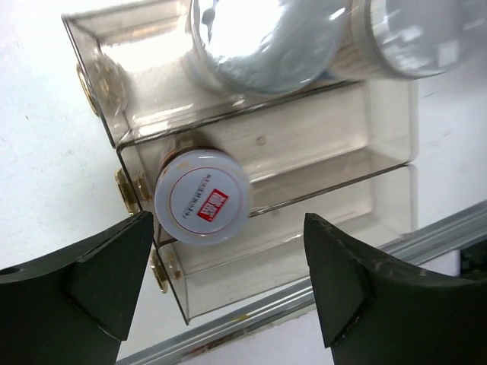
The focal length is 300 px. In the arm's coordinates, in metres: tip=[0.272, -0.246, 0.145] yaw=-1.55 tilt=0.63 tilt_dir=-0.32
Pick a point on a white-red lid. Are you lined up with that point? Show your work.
White-red lid: pixel (203, 189)
Going straight down, the gripper lands at: (215, 195)
Offset right in the image ≈ -0.007 m
Offset up in the image ≈ 0.004 m
Image right, in the arm's axes = (cos(yaw), sin(yaw)) = (cos(-1.55), sin(-1.55)) = (0.021, -1.000)
Image up, in the arm's axes = (-sin(yaw), cos(yaw)) = (1.000, 0.021)
Move = offset right × image right + offset up × image up = -0.007 × (0.021, -1.000) + 0.004 × (1.000, 0.021) = (0.004, 0.007) m
Goal = tip + move = (0.272, -0.246) + (0.004, 0.007) = (0.276, -0.239) m
Distance to move = √(0.004² + 0.007²) = 0.008 m
Lined up (within 0.02 m)? 0.008 < 0.02, so yes
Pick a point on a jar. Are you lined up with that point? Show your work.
Jar: pixel (266, 49)
Going straight down, the gripper lands at: (215, 195)
Offset right in the image ≈ 0.013 m
Offset up in the image ≈ 0.076 m
Image right, in the arm's axes = (cos(yaw), sin(yaw)) = (cos(-1.55), sin(-1.55)) = (0.021, -1.000)
Image up, in the arm's axes = (-sin(yaw), cos(yaw)) = (1.000, 0.021)
Move = offset right × image right + offset up × image up = 0.013 × (0.021, -1.000) + 0.076 × (1.000, 0.021) = (0.076, -0.011) m
Goal = tip + move = (0.272, -0.246) + (0.076, -0.011) = (0.348, -0.257) m
Distance to move = √(0.076² + (-0.011)²) = 0.077 m
Lined up (within 0.02 m)? 0.077 ≥ 0.02, so no
